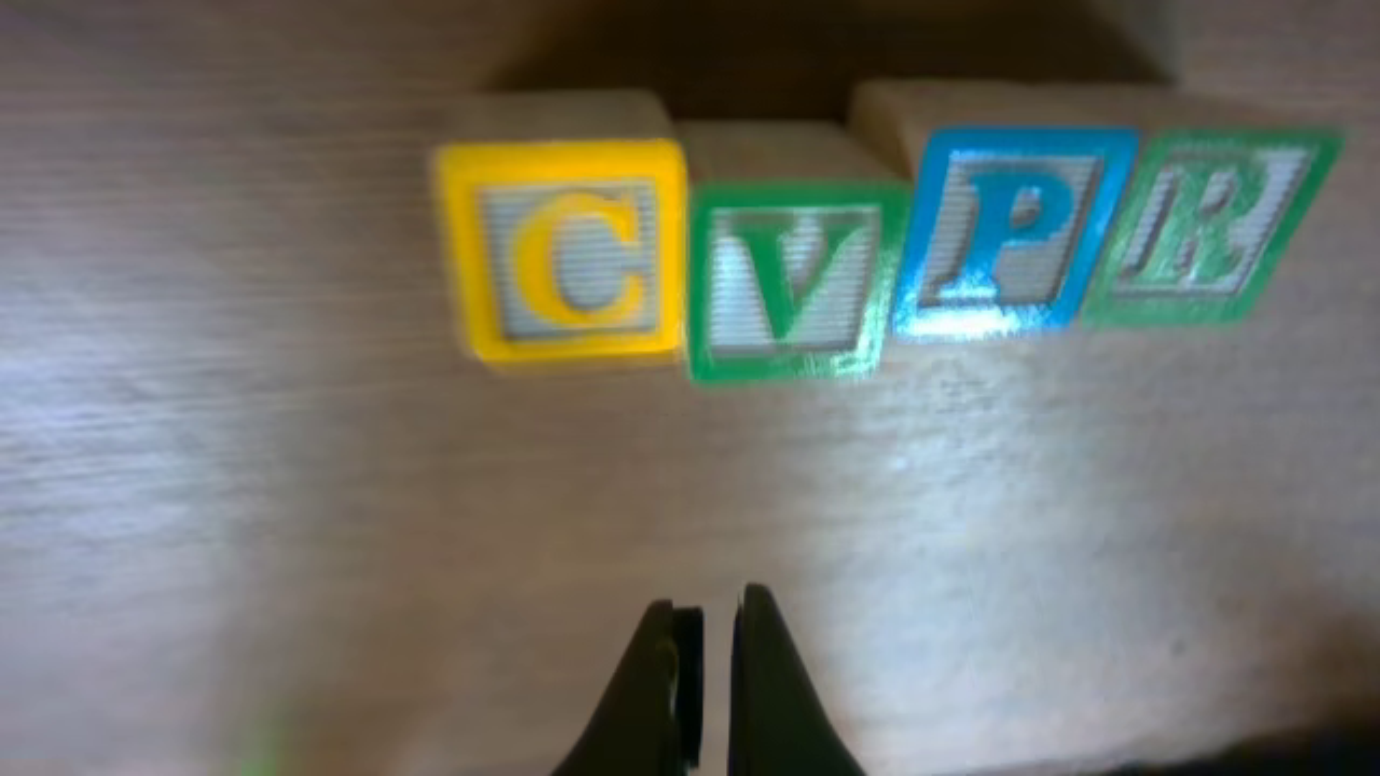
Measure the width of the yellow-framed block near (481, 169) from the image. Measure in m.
0.030 meters

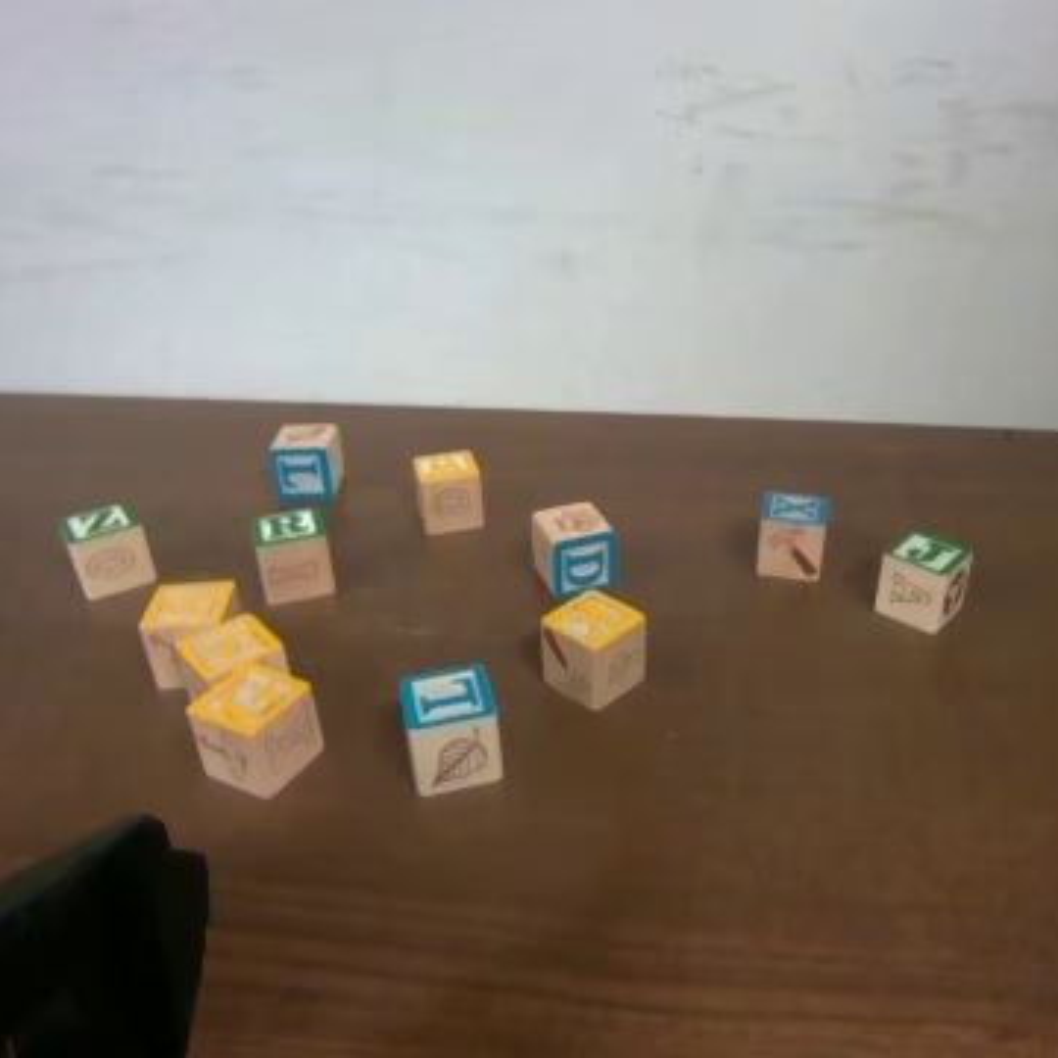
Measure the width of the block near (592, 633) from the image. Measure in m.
0.040 meters

